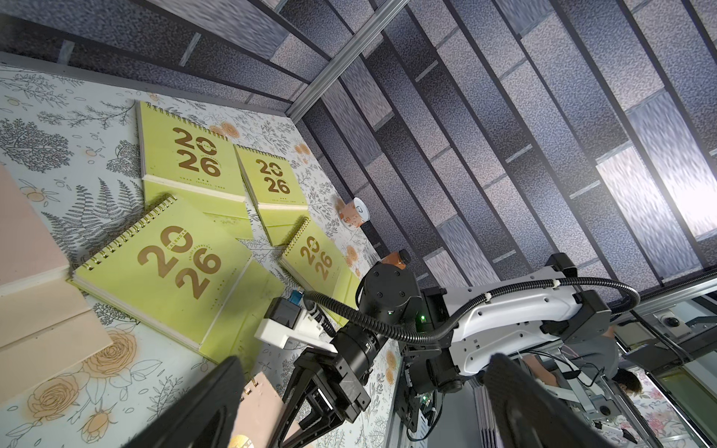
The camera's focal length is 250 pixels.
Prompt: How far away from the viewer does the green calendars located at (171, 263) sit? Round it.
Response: 31 centimeters, roughly.

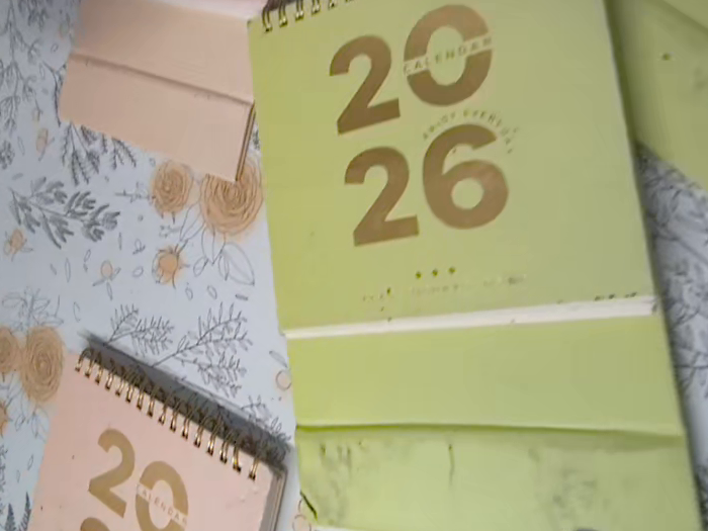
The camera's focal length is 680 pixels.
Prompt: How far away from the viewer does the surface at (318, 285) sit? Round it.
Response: 30 centimeters, roughly.

